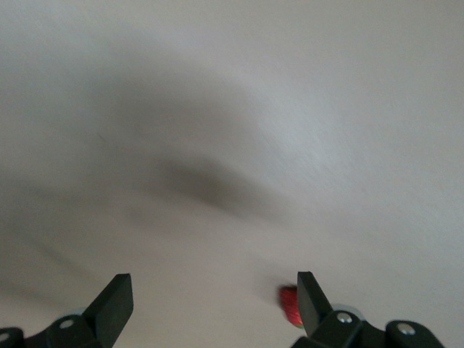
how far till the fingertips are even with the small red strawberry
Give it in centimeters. 9.4
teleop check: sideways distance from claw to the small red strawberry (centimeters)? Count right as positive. 6.2
